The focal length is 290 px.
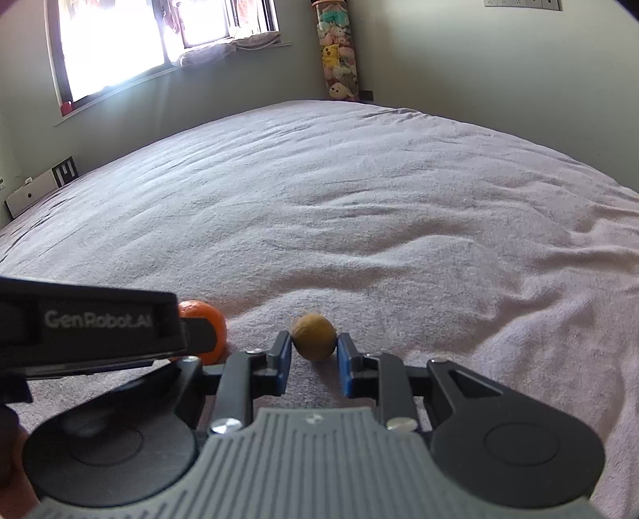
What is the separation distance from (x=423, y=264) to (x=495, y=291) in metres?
0.062

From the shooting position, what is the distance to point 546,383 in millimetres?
126

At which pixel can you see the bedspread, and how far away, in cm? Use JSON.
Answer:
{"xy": [359, 199], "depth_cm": 32.6}

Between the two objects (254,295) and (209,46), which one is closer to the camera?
(254,295)

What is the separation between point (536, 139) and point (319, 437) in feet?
5.119

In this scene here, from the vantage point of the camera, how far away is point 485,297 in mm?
188

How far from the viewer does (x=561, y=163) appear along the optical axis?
14.73 inches

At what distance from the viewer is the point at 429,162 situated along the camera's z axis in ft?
1.317

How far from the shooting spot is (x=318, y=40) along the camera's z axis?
1848mm

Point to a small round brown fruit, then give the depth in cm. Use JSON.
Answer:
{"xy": [314, 336], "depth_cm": 13.7}

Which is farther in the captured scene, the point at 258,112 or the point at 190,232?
the point at 258,112

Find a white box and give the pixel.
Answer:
(40, 187)

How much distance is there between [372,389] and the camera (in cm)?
9.2

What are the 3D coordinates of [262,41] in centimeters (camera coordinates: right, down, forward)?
(-37.9, -165.4, 168.9)

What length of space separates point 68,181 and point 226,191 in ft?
6.097

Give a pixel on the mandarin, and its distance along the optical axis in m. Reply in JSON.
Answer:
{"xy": [220, 327], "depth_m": 0.178}

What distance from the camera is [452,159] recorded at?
1.341 feet

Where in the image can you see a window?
(139, 36)

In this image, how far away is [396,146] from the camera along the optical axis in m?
0.485

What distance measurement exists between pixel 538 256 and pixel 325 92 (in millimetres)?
2351

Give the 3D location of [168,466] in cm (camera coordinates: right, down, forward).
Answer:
(-2.7, 3.7, 4.2)

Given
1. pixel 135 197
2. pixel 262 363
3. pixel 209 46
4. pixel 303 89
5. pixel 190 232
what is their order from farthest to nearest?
1. pixel 303 89
2. pixel 209 46
3. pixel 135 197
4. pixel 190 232
5. pixel 262 363
